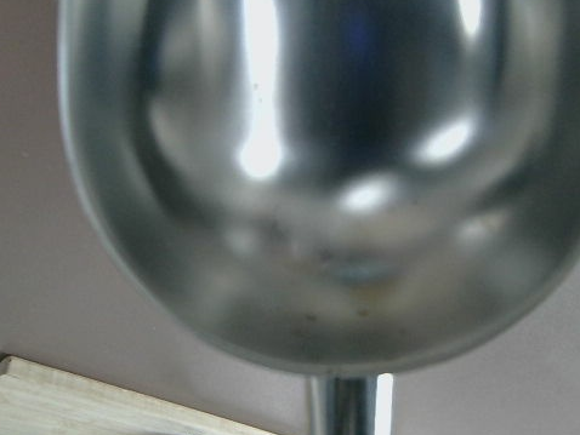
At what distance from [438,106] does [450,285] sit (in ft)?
0.10

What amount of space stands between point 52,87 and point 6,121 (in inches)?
1.26

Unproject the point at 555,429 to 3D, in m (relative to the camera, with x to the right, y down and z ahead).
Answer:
(0.304, 0.243, 0.634)

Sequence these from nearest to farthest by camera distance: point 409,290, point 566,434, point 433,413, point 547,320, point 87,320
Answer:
point 409,290, point 87,320, point 547,320, point 433,413, point 566,434

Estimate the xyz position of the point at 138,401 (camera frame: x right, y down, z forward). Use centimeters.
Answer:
(-12.3, 15.1, 45.5)

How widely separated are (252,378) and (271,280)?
40.6 centimetres

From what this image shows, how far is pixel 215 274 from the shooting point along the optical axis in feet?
0.29

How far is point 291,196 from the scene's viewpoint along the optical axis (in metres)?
0.09

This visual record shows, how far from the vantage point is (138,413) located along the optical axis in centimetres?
45.4

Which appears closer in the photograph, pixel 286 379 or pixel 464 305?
pixel 464 305

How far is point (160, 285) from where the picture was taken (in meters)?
0.09

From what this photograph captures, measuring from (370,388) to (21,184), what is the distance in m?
0.28

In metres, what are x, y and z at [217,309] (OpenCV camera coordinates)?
(-0.012, 0.015, 0.090)

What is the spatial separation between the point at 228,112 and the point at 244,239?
0.02 m

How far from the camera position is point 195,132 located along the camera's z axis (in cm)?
9.3

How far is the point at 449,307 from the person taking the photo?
9.2 centimetres

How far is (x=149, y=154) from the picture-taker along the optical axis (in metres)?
0.09

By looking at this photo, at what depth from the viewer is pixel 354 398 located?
0.274 feet

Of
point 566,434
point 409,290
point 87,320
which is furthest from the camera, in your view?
point 566,434

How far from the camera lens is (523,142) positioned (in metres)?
0.10

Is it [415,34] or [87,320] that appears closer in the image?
[415,34]

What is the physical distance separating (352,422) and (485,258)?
0.115ft

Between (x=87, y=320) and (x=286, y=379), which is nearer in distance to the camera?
(x=87, y=320)
